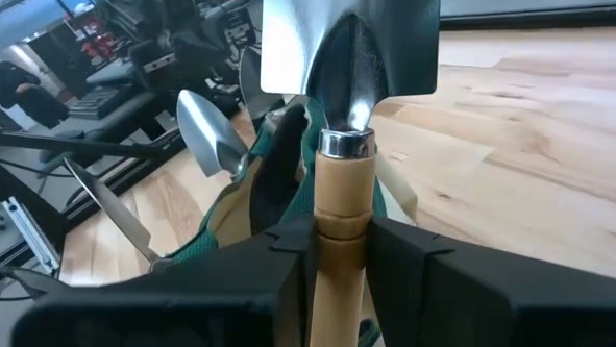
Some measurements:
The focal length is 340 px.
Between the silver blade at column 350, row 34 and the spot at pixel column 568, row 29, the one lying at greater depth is the spot at pixel column 568, row 29.
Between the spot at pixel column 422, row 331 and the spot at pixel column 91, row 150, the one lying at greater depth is the spot at pixel column 91, row 150.
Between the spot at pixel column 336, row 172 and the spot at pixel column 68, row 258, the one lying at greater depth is the spot at pixel column 68, row 258.
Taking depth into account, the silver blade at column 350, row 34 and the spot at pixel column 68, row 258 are 25 in apart.
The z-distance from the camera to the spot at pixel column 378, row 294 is 3 in.
